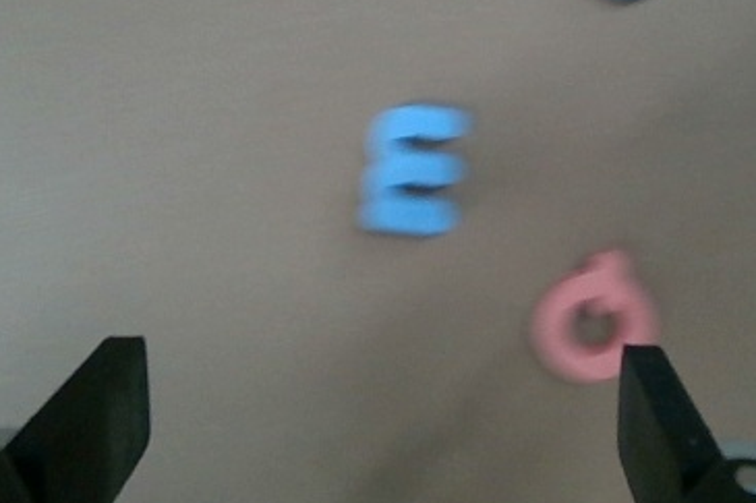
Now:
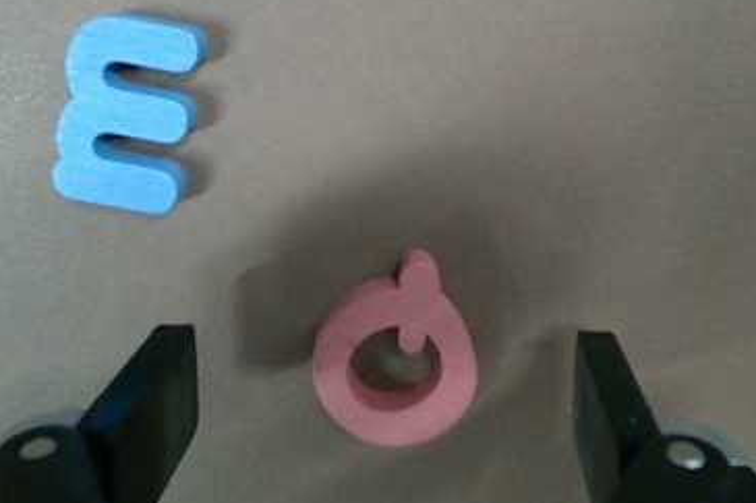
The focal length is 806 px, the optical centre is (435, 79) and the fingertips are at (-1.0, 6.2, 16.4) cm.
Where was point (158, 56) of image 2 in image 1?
[435, 131]
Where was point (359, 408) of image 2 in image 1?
[569, 355]
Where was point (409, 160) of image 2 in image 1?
[592, 190]
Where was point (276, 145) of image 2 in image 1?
[506, 185]
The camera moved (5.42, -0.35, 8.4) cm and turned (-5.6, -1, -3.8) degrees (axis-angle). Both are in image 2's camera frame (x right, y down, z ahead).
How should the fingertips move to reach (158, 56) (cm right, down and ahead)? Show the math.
Match in image 1: (435, 131)
Lens distortion: small
Corrected for the turn = (435, 131) rotated by (5.6, 1, 3.8) degrees = (448, 53)
Shift in x = 448 - 158 = 290 px
Pixels from centre = 448 - 435 = 13 px
Depth = (focal length × move right - pixels from centre × move ahead) / shift = (806 × 5.42 - 13 × 8.4) / 290 = (4368.52 - 109.2) / 290 = 4259.32 / 290 = 14.7 cm
Right of the camera = (x - centre x) × depth / focal length = (158 - 435) × 14.7 / 806 = -5.1 cm
Down from the camera = (y - centre y) × depth / focal length = (56 - 79) × 14.7 / 806 = -0.4 cm
From the fingertips = (right, down, depth) - fingertips = (-5.1, -0.4, 14.7) - (-1.0, 6.2, 16.4) = (-4.1, -6.6, -1.7) cm
Would the fingertips close on that exact spot? no
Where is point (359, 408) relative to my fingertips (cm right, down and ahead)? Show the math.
Match in image 1: (569, 355)
Lens distortion: small
Corrected for the turn = (569, 355) rotated by (5.6, 1, 3.8) degrees = (564, 279)
Shift in x = 564 - 359 = 205 px
Pixels from centre = 564 - 435 = 129 px
Depth = (focal length × move right - pixels from centre × move ahead) / shift = (806 × 5.42 - 129 × 8.4) / 205 = (4368.52 - 1083.6) / 205 = 3284.92 / 205 = 16.0 cm
Right of the camera = (x - centre x) × depth / focal length = (359 - 435) × 16.0 / 806 = -1.5 cm
Down from the camera = (y - centre y) × depth / focal length = (408 - 79) × 16.0 / 806 = 6.5 cm
From the fingertips = (right, down, depth) - fingertips = (-1.5, 6.5, 16.0) - (-1.0, 6.2, 16.4) = (-0.5, 0.3, -0.4) cm
Would the fingertips close on that exact spot? yes
